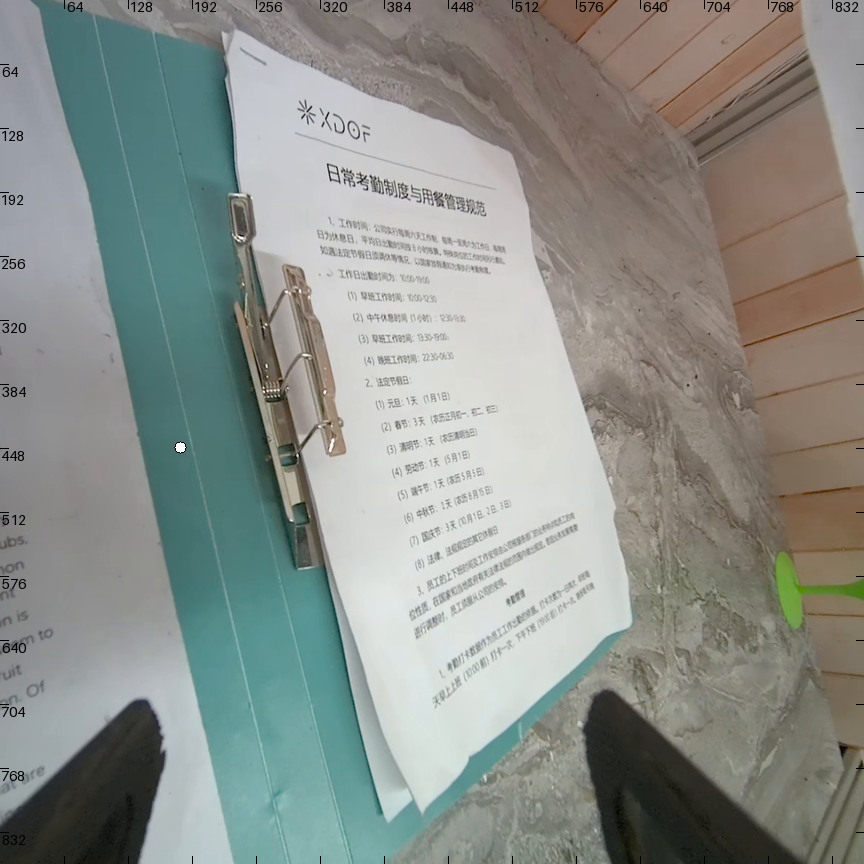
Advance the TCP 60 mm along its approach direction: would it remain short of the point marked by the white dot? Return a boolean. true
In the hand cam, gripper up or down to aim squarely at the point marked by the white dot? Aiming the end effector at the point marked by the white dot requires, in the camera image, a move up.
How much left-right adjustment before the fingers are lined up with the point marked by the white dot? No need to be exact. The sideways correction needed to align the end effector with the point marked by the white dot is 65 mm to the left.
